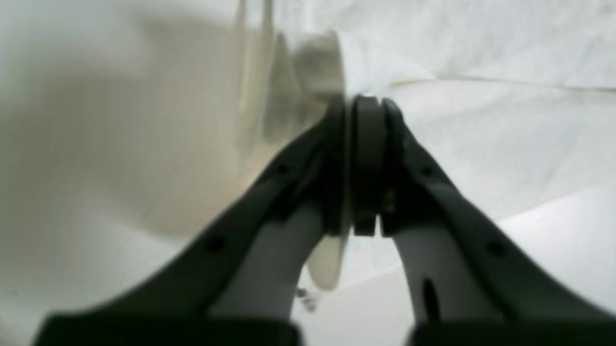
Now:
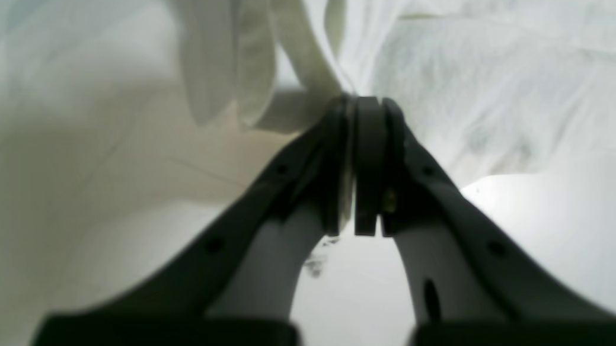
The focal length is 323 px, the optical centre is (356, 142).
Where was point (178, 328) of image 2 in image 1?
on the gripper
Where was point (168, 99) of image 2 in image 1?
[187, 173]
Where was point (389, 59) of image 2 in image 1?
hidden
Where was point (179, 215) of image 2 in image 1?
hidden
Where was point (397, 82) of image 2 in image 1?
hidden
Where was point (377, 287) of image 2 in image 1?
[367, 321]
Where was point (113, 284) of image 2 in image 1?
hidden
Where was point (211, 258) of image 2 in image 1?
on the gripper
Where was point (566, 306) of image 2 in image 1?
on the gripper
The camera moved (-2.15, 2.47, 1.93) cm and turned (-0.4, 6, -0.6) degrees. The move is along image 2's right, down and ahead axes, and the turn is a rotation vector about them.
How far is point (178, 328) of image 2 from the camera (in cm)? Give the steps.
In image 1: it moves with the camera, so can't triangulate
Estimated depth ≈ 4.0 cm
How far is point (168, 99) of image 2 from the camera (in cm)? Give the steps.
In image 1: (187, 173)
Lens distortion: small
Corrected for the turn = (187, 173) rotated by (0.4, -6, 0.6) degrees = (141, 171)
Parallax in y = 171 − 99 = 72 px
Pixels from centre = 171 − 142 = 29 px
Depth = (focal length × move down − pixels from centre × move ahead) / parallax = (323 × 2.47 − 29 × 1.93) / 72 = (797.81 − 55.97) / 72 = 741.84 / 72 = 10.3 cm
